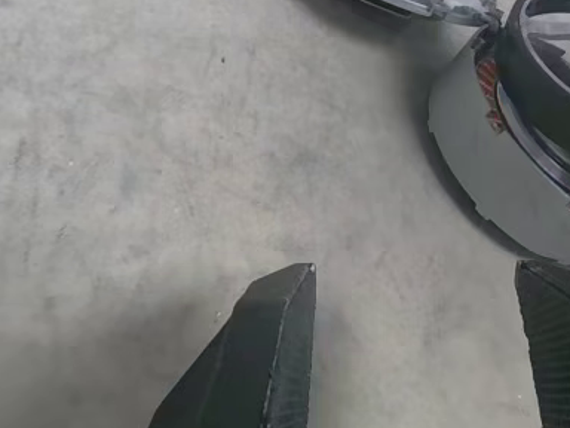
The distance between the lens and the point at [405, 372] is 13.0 centimeters.
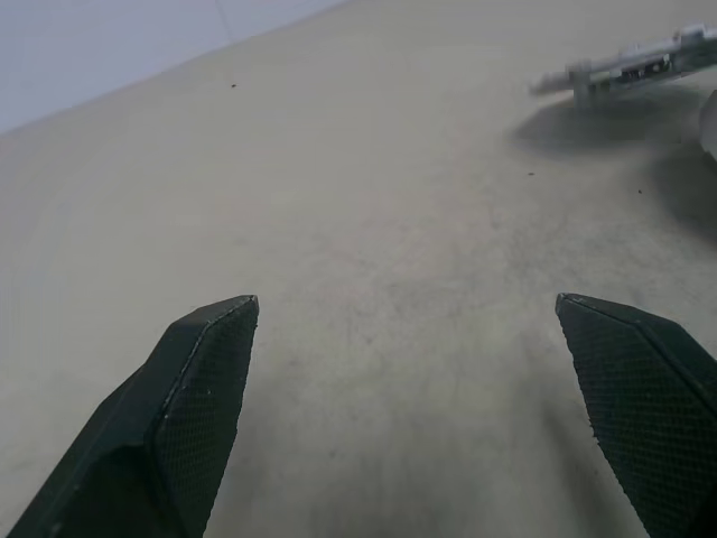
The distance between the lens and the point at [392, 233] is 17.4 centimeters.
